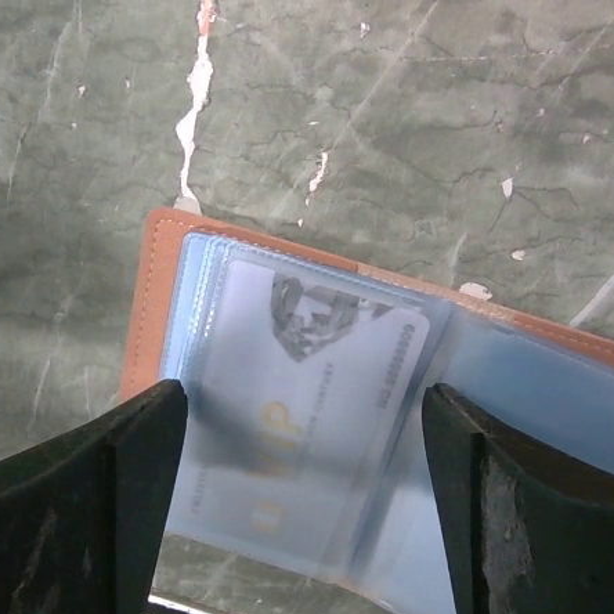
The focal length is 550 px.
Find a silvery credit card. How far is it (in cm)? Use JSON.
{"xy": [298, 383], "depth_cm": 14.7}
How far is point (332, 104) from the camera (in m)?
0.137
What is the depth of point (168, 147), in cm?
14.6
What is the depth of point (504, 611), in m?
0.082
